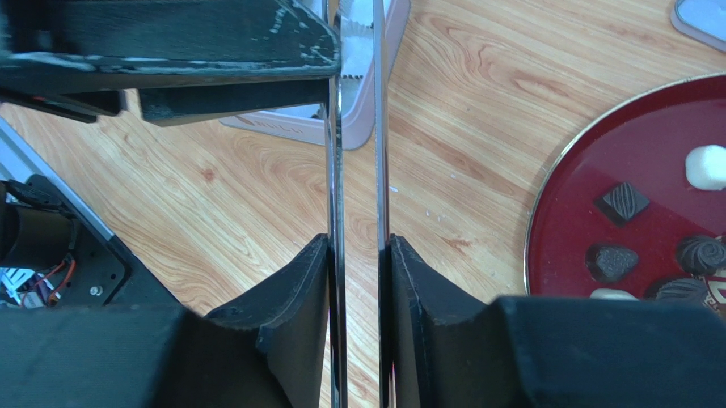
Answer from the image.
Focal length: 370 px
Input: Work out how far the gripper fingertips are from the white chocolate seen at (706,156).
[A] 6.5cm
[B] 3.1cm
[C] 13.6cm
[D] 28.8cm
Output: D
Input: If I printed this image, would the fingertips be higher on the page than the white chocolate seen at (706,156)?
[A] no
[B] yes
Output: A
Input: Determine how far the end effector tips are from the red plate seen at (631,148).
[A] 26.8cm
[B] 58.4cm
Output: A
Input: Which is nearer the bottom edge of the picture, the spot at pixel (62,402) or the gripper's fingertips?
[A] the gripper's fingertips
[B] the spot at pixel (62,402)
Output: B
